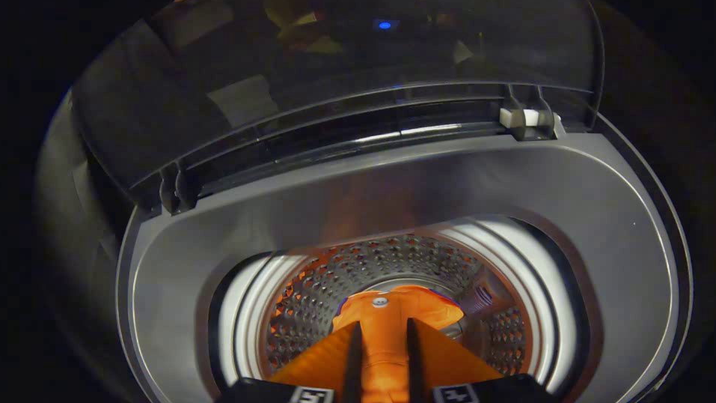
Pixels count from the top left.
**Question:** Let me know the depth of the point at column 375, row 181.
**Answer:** That's 0.094 m.

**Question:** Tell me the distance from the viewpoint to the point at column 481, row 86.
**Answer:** The depth is 0.089 m.

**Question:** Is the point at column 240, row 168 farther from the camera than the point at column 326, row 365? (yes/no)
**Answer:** Yes

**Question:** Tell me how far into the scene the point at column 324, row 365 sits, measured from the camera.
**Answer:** That's 0.083 m.

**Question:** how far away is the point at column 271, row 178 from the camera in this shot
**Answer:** About 0.100 m from the camera.

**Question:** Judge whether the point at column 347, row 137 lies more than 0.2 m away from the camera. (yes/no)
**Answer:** No

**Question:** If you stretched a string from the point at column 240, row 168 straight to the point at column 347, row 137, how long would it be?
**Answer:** Approximately 0.057 m.

